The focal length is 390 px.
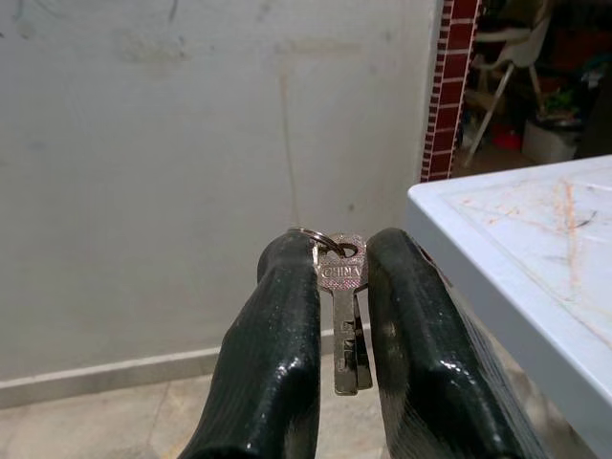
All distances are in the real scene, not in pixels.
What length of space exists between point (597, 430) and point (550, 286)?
0.329 feet

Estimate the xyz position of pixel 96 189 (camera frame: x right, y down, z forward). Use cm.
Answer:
(-42.4, -7.6, 79.6)

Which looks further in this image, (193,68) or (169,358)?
(169,358)

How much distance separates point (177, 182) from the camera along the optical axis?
811 millimetres

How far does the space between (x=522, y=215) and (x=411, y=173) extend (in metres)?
0.52

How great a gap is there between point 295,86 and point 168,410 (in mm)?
860

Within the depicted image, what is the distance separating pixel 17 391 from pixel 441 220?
1.18 meters

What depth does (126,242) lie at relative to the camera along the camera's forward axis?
0.85m

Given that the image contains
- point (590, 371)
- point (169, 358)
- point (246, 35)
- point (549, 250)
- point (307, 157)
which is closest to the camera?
point (590, 371)

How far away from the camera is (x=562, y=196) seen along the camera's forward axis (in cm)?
39.8

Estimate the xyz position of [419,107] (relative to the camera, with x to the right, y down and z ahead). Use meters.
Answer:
(0.244, -0.249, 0.807)

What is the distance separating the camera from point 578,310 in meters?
0.27

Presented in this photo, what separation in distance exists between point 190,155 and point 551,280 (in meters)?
0.68

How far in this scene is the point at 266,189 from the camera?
84.7cm

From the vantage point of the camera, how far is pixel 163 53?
68.3 centimetres

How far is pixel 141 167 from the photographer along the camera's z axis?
2.590 ft

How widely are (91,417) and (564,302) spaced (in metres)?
1.13

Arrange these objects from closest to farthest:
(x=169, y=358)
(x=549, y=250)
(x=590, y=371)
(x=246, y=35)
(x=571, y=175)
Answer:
(x=590, y=371) < (x=549, y=250) < (x=571, y=175) < (x=246, y=35) < (x=169, y=358)

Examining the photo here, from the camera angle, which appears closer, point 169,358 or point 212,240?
point 212,240

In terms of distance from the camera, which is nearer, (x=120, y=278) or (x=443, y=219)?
(x=443, y=219)

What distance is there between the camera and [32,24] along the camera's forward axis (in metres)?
0.63

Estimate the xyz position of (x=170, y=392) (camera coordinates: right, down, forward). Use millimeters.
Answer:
(-358, 449, 1051)

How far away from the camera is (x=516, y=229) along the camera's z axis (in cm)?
35.2
